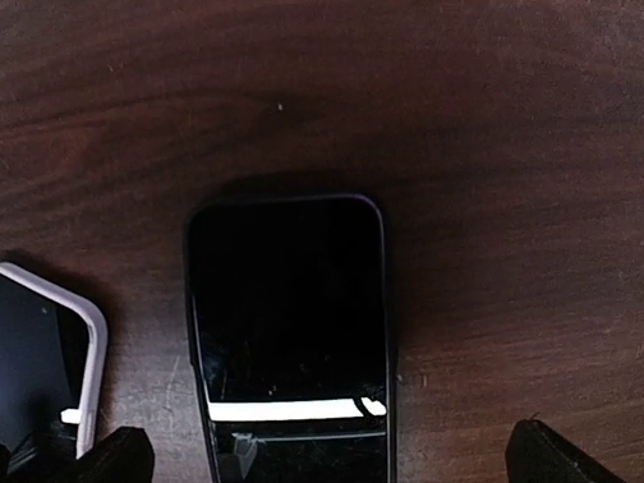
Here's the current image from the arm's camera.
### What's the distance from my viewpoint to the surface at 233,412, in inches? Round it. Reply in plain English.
Looking through the camera, the surface at 233,412 is about 6in away.

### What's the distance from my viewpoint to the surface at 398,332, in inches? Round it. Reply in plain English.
Looking through the camera, the surface at 398,332 is about 6in away.

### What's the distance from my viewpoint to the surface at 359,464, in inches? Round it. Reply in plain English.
Looking through the camera, the surface at 359,464 is about 6in away.

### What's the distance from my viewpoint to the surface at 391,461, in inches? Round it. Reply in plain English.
Looking through the camera, the surface at 391,461 is about 6in away.

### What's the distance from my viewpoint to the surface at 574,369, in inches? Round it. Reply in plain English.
Looking through the camera, the surface at 574,369 is about 6in away.

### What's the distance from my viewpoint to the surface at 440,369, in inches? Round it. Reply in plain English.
Looking through the camera, the surface at 440,369 is about 6in away.

